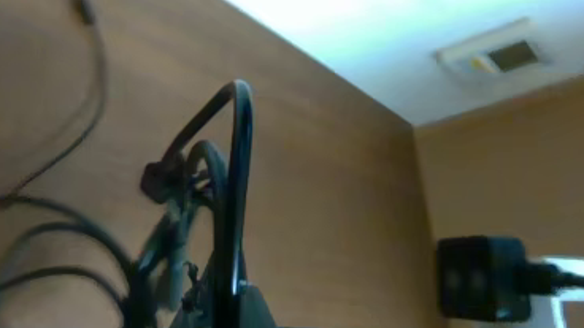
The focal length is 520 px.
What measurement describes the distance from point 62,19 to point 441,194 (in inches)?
28.79

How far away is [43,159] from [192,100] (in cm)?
18.1

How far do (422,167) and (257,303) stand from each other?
0.927m

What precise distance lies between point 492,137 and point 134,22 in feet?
2.221

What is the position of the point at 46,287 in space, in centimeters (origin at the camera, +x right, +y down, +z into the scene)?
(-16.5, 8.4, 33.5)

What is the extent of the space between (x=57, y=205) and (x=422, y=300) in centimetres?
61.8

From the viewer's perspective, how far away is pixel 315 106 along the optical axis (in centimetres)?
70.8

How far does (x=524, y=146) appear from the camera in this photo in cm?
89.4

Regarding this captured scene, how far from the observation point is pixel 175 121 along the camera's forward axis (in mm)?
480

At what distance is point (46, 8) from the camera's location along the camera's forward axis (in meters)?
0.387

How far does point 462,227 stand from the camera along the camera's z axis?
3.007 ft

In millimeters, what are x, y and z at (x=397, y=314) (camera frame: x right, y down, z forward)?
(142, 207, 746)

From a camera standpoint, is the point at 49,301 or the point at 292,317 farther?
the point at 292,317

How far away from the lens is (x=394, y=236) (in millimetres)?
807

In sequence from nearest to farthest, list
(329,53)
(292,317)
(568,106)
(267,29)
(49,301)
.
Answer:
1. (49,301)
2. (292,317)
3. (267,29)
4. (329,53)
5. (568,106)

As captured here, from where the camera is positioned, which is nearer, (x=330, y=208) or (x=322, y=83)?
(x=330, y=208)

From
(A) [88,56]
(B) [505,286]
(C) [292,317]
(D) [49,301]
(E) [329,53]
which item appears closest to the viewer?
(B) [505,286]

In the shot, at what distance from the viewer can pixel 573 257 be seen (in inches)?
32.08

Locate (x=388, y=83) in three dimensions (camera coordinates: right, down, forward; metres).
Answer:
(0.151, -0.131, 0.840)

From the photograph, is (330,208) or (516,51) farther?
(516,51)

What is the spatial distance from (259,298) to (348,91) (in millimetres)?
739

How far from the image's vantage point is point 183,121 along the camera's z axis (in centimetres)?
48.8

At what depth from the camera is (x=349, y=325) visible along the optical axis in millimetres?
637
